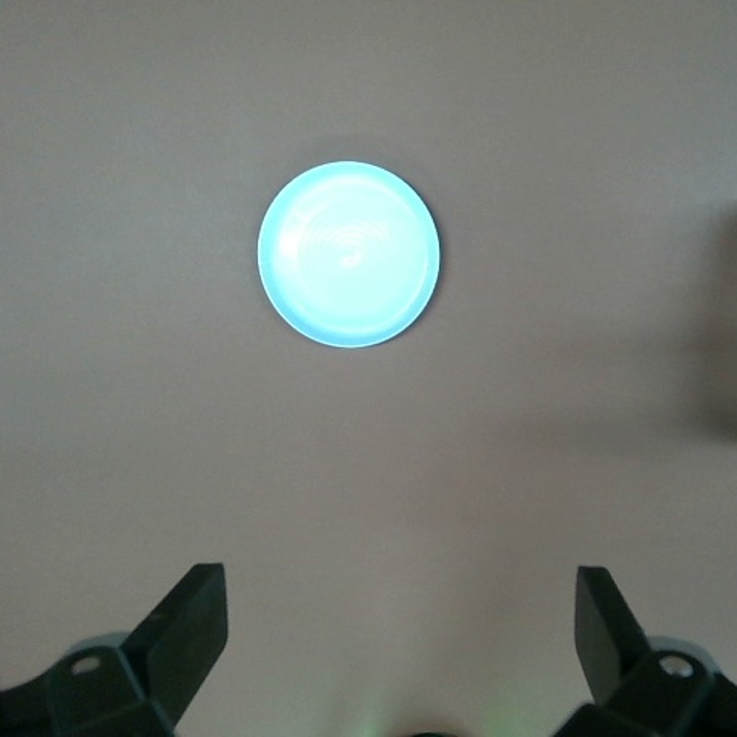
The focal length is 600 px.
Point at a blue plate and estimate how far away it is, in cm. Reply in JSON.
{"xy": [349, 244], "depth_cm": 61.2}
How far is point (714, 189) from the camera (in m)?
0.60
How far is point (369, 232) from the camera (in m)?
0.61
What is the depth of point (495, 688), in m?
0.70
